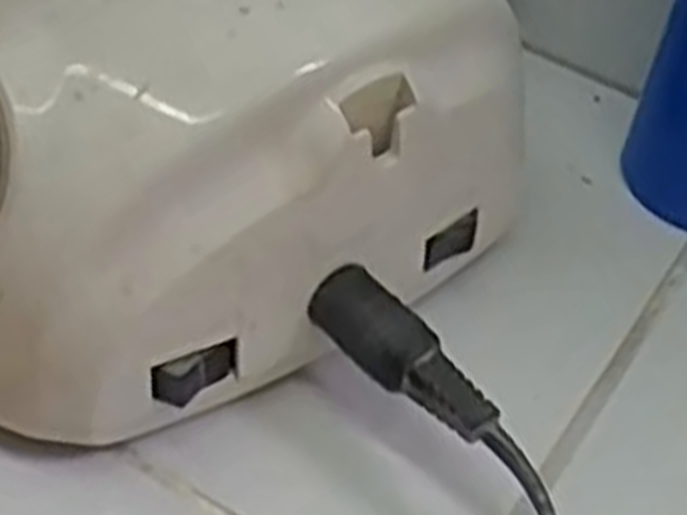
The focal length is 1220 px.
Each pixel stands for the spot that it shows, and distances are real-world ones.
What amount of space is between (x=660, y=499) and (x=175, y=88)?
13.7cm

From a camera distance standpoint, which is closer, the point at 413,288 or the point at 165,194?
the point at 165,194

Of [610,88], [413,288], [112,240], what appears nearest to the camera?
[112,240]

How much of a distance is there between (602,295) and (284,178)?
131 mm

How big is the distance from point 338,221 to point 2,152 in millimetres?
67

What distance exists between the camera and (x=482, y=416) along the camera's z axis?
0.241 meters

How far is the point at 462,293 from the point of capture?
0.998 feet

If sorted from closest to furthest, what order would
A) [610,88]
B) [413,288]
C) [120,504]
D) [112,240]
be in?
[112,240]
[120,504]
[413,288]
[610,88]

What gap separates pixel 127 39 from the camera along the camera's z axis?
9.24 inches

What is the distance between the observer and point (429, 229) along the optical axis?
277 millimetres

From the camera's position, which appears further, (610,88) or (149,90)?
(610,88)

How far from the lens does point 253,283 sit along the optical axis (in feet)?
0.799

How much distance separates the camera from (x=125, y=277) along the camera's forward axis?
0.749 feet

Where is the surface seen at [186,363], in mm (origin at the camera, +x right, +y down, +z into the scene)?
(-31, 21, 247)

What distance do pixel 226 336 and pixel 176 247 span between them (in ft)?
0.087

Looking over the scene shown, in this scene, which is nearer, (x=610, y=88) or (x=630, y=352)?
(x=630, y=352)

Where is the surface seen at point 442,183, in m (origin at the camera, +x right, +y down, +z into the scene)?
(0.022, -0.017, 0.270)

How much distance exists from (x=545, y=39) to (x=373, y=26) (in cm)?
12.8

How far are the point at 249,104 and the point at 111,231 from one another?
0.035 metres

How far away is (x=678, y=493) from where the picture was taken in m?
0.268

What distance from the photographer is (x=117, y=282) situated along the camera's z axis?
0.228 metres

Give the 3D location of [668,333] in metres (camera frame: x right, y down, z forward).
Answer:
(0.081, 0.019, 0.301)

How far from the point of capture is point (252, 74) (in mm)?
234
